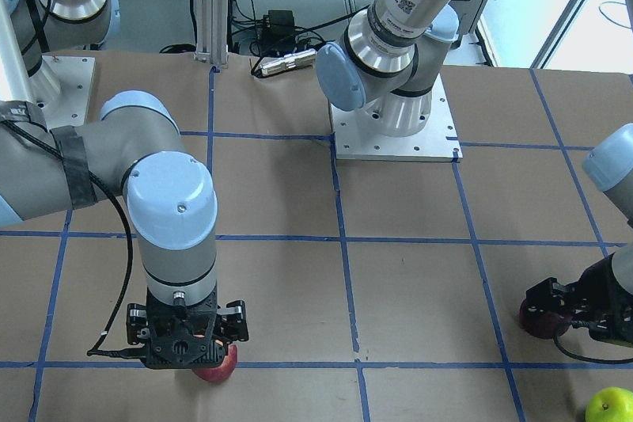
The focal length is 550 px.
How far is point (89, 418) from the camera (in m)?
0.804
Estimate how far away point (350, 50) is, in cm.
86.8
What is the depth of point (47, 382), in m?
0.827
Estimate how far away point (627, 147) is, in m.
0.630
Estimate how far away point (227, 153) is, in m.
1.073
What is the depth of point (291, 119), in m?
1.109
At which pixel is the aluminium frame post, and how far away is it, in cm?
(210, 10), 109.0 cm
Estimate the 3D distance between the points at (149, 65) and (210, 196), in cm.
82.0
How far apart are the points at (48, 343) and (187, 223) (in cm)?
49.0
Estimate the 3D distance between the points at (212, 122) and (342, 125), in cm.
25.9
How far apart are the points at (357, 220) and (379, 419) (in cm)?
36.4
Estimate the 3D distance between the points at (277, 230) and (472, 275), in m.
0.348
